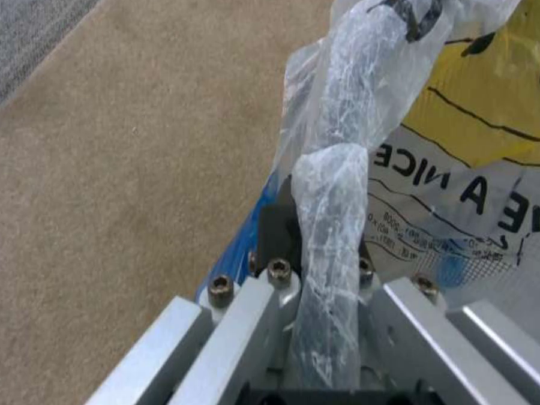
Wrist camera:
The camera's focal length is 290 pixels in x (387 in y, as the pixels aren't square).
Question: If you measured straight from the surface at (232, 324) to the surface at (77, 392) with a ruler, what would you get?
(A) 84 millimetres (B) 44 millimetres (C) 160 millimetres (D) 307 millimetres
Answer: (D)

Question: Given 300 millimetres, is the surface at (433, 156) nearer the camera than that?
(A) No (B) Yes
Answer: (B)

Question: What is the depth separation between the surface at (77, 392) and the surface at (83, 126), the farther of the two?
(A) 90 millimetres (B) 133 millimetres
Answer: (A)

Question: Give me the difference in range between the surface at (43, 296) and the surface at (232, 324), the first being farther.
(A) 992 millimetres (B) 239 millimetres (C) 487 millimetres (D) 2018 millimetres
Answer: (B)

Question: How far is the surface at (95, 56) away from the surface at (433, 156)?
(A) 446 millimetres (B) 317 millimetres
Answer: (A)

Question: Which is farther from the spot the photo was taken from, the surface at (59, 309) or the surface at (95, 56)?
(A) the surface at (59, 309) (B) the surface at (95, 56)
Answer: (B)

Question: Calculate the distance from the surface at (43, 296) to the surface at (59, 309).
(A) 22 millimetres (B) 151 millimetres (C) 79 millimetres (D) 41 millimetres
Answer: (A)

